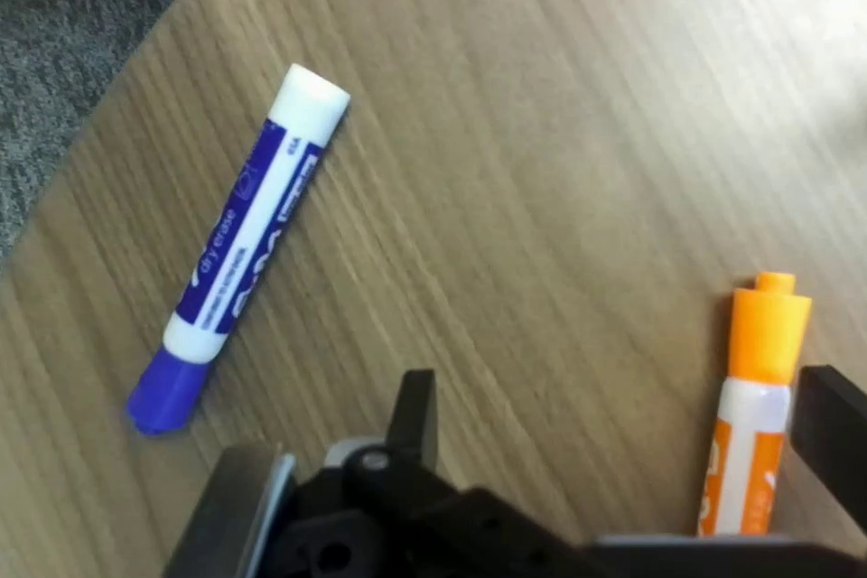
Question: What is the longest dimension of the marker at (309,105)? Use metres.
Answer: Somewhere around 0.119 m.

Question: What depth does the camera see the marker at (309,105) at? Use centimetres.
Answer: It's about 18.9 cm away.

